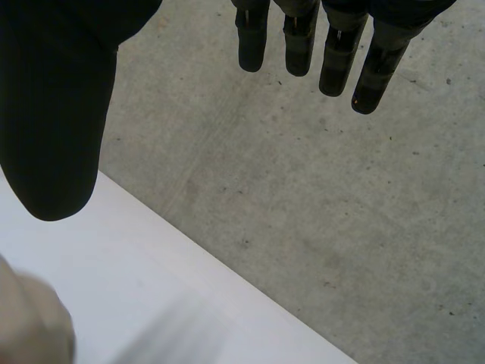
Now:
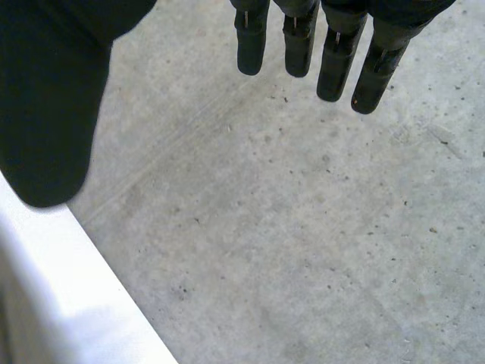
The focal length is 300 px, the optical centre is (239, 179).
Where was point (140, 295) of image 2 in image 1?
[218, 252]
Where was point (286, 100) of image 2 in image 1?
[280, 83]
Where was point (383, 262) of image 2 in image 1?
[382, 186]
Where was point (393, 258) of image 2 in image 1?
[389, 182]
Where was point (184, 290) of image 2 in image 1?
[246, 242]
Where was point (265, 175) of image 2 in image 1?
[280, 146]
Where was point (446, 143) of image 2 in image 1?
[415, 81]
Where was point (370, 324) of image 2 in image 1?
[381, 231]
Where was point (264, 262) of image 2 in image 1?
[296, 208]
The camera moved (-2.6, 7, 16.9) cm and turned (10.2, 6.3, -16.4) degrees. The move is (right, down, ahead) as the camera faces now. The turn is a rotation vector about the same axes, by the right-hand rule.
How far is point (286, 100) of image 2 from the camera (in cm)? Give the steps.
Match in image 1: (280, 83)
Lens distortion: small
With the camera's turn undone = (280, 83) rotated by (-10.2, -6.3, 16.4) degrees = (263, 149)
Shift in y = 149 − 100 = 49 px
Pixels from centre = 149 − 179 = -30 px
Depth = (focal length × move down − pixels from centre × move ahead) / shift = (300 × 7 − (-30) × 16.9) / 49 = (2100 − (-507)) / 49 = 2607 / 49 = 53.2 cm
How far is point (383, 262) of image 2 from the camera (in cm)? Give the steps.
Match in image 1: (382, 186)
Lens distortion: small
With the camera's turn undone = (382, 186) rotated by (-10.2, -6.3, 16.4) degrees = (332, 273)
Shift in x = 332 − 383 = -51 px
Pixels from centre = 332 − 239 = 93 px
Depth = (focal length × move right − pixels from centre × move ahead) / shift = (300 × (-2.6) − 93 × 16.9) / (-51) = (-780 − 1571.7) / (-51) = -2351.7 / (-51) = 46.1 cm
